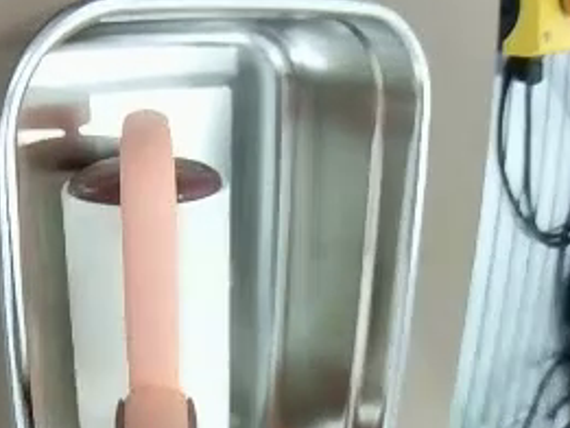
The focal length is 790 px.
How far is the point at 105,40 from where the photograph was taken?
0.213 metres

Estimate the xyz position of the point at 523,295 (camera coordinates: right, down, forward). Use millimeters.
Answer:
(215, 68, 689)

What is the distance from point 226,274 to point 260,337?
8.7 centimetres

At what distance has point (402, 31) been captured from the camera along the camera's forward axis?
21.0 cm

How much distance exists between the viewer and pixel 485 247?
63.3cm

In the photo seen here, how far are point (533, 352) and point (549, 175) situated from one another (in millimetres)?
174

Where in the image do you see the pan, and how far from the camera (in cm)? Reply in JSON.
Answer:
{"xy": [396, 212], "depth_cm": 23.8}

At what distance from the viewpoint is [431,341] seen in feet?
1.173

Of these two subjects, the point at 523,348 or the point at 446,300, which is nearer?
the point at 446,300

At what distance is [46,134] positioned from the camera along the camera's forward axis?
0.209 meters

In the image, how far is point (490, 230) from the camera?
0.629 meters

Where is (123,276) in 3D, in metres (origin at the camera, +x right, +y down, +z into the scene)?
(-0.033, 0.013, 0.162)

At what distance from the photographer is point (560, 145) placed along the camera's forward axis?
0.671 m

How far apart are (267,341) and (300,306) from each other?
1.9cm

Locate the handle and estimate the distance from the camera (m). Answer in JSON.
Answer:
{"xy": [147, 256], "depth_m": 0.161}

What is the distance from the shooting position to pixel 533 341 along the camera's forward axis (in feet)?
2.379

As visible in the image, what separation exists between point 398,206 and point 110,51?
9.5 centimetres

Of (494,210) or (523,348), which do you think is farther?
(523,348)

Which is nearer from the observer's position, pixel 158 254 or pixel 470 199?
pixel 158 254
